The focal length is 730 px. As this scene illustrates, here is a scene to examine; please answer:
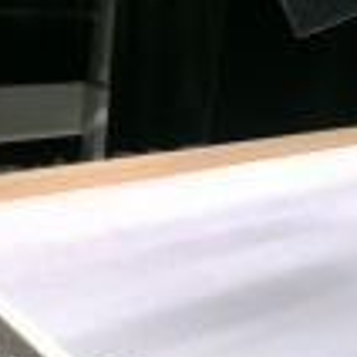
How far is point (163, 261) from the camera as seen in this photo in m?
0.44

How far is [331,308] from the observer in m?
0.41

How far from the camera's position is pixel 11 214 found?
482 millimetres

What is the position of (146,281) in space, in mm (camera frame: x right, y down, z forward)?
(-17, 58, 417)

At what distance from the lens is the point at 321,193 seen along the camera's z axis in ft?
1.92

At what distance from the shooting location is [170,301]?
1.307ft

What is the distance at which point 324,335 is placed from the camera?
1.251ft

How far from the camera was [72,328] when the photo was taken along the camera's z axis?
36.6 cm

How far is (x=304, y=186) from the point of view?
0.60 metres

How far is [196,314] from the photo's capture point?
0.39m
